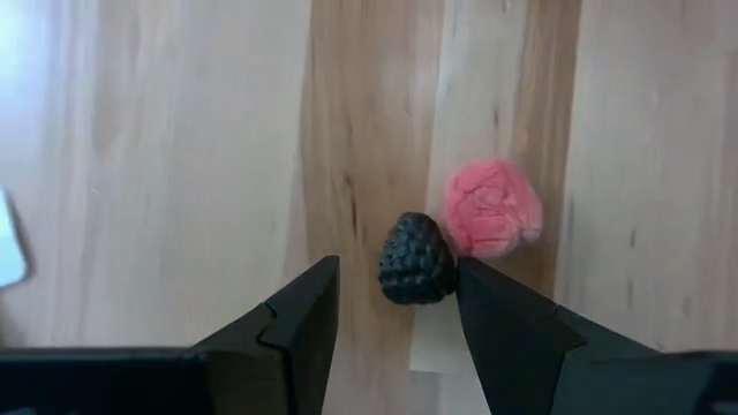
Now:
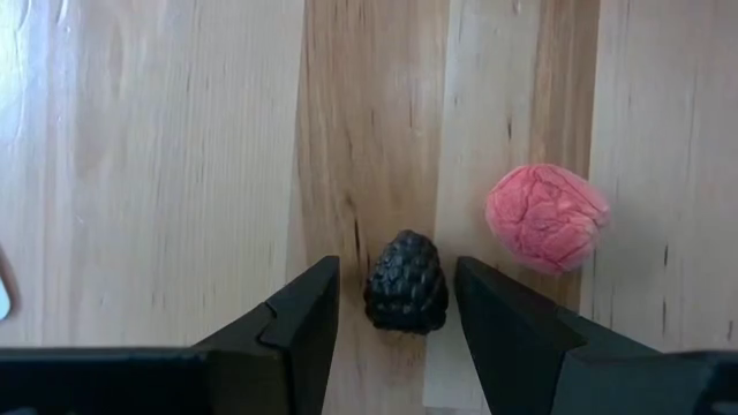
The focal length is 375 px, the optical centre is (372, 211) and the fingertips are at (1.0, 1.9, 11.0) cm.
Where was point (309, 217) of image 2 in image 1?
[310, 194]
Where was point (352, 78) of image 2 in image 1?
[354, 68]
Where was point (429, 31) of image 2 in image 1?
[426, 27]
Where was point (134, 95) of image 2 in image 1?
[149, 75]
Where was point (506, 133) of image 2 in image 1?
[493, 121]
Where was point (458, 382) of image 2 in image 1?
[444, 349]
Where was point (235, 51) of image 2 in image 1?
[246, 41]
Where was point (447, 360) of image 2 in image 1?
[434, 328]
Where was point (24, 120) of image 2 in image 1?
[45, 95]
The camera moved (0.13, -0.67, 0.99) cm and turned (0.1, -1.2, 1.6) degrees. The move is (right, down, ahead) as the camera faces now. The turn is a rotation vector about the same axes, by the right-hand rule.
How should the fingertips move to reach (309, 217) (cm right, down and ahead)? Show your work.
Match in image 1: (310, 194)
Lens distortion: small
With the camera's turn undone = (310, 194) rotated by (-0.1, 1.2, -1.6) degrees = (318, 196)
Parallax in y = 196 - 217 = -21 px
Pixels from centre = 196 - 211 = -15 px
Depth = (focal length * move down - pixels from centre * move ahead) / parallax = (375 * (-0.67) - (-15) * 0.99) / (-21) = (-251.25 - (-14.85)) / (-21) = -236.4 / (-21) = 11.3 cm
Right of the camera = (x - centre x) * depth / focal length = (309 - 372) * 11.3 / 375 = -1.9 cm
Down from the camera = (y - centre y) * depth / focal length = (217 - 211) * 11.3 / 375 = 0.2 cm
From the fingertips = (right, down, depth) - fingertips = (-1.9, 0.2, 11.3) - (1.0, 1.9, 11.0) = (-2.9, -1.7, 0.3) cm
Between the fingers? maybe
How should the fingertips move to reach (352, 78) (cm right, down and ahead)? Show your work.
Match in image 1: (354, 68)
Lens distortion: small
With the camera's turn undone = (354, 68) rotated by (-0.1, 1.2, -1.6) degrees = (358, 69)
Parallax in y = 69 - 78 = -9 px, too small to triangulate
Depth ≈ 11.2 cm
Right of the camera = (x - centre x) * depth / focal length = (352 - 372) * 11.2 / 375 = -0.6 cm
Down from the camera = (y - centre y) * depth / focal length = (78 - 211) * 11.2 / 375 = -4.0 cm
From the fingertips = (right, down, depth) - fingertips = (-0.6, -4.0, 11.2) - (1.0, 1.9, 11.0) = (-1.6, -5.9, 0.2) cm
Between the fingers? no
